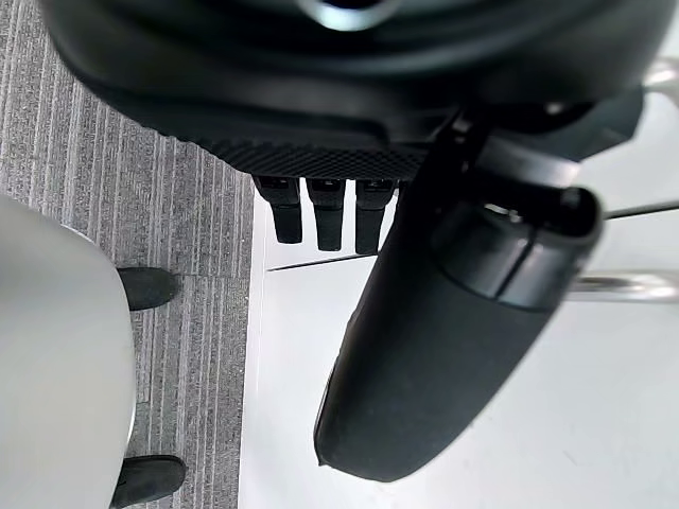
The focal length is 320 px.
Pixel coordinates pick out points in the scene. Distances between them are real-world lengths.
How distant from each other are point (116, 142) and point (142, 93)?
621mm

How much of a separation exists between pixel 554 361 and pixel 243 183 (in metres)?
0.597

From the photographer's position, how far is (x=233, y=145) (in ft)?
0.221

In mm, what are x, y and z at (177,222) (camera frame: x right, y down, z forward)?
(-312, -85, 553)

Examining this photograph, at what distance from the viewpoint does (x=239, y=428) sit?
595 millimetres

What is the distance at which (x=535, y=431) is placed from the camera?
0.441 feet

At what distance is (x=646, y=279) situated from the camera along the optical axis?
0.093 m

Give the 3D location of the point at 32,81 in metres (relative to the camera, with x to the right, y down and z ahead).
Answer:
(-0.495, -0.291, 0.465)

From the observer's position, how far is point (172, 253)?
0.548 m

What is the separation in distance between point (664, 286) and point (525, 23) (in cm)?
9.5

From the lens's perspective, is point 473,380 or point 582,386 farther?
point 582,386

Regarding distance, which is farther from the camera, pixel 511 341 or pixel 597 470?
pixel 597 470

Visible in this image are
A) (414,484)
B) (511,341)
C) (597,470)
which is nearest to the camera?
(511,341)

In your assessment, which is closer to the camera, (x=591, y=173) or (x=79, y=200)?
(x=591, y=173)

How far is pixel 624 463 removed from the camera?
0.354 ft

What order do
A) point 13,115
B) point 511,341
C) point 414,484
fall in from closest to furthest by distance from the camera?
point 511,341, point 414,484, point 13,115

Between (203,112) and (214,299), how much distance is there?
579 mm

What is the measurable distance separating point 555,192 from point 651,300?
0.265ft

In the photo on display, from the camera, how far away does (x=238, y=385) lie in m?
0.596

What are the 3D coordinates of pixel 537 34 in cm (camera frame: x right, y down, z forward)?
(2.3, -3.0, 4.0)

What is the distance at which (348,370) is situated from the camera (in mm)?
61

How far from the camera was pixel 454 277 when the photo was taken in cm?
4.4
